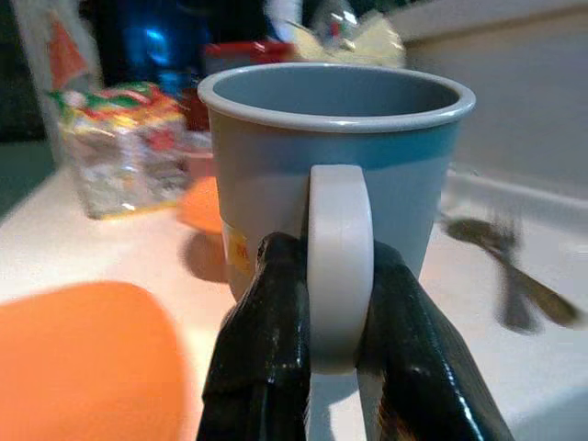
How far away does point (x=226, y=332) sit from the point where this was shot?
Around 2.5 inches.
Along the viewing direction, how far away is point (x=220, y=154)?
It's about 4.6 inches away.
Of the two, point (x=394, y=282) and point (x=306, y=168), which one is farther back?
Point (x=306, y=168) sits farther back.
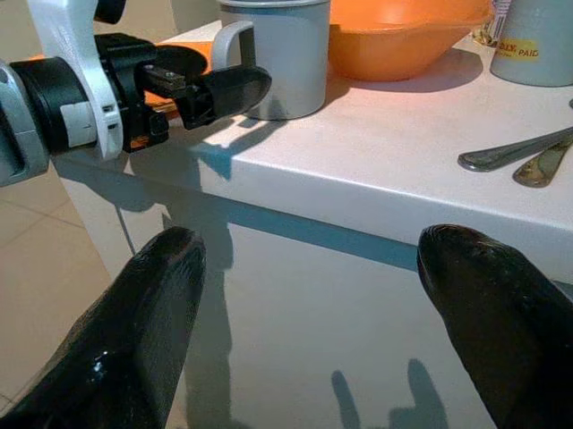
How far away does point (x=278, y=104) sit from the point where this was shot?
Around 10.1 inches.
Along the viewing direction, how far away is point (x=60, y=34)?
It's about 6.5 inches away.
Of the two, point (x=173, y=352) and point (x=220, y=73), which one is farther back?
Point (x=220, y=73) sits farther back.
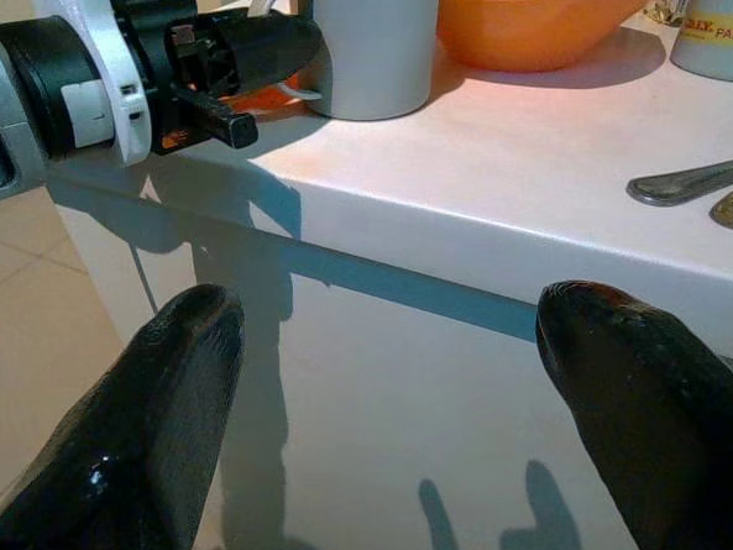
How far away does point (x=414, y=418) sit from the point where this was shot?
Around 11.9 inches.
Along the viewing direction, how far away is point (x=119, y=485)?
It's about 2.2 inches away.
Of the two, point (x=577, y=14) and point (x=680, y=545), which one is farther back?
Point (x=577, y=14) sits farther back.
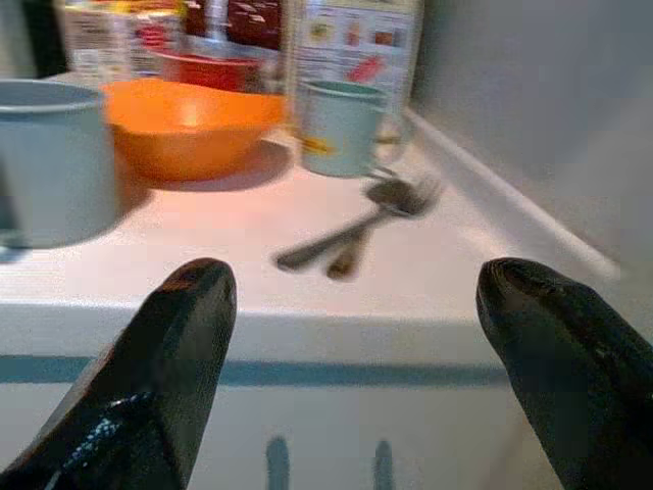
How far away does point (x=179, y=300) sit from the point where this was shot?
Around 3.0 inches.
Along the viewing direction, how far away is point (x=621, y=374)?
It's about 2.4 inches away.
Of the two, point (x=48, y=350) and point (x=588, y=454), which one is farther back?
Point (x=48, y=350) sits farther back.
